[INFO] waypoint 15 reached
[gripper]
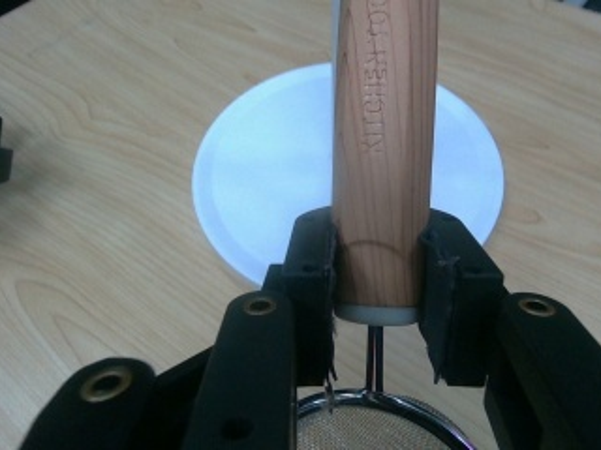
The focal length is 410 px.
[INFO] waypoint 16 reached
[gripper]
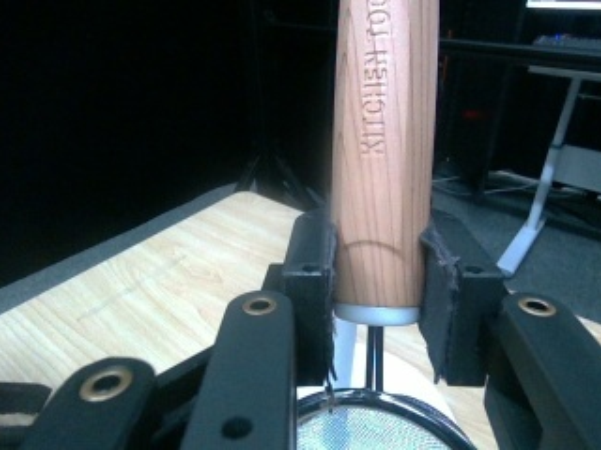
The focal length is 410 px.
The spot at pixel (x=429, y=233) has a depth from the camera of 91mm.
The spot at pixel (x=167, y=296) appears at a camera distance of 506mm.
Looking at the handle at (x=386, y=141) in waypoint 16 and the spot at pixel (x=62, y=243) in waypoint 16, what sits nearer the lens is the handle at (x=386, y=141) in waypoint 16.
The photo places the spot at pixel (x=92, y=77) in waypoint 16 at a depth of 1172mm.
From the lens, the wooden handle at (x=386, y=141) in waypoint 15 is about 88mm away.
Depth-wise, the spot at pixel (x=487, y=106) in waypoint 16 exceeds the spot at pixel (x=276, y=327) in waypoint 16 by 1461mm.
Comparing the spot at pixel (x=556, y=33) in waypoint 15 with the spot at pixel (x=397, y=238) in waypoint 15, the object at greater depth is the spot at pixel (x=556, y=33) in waypoint 15.
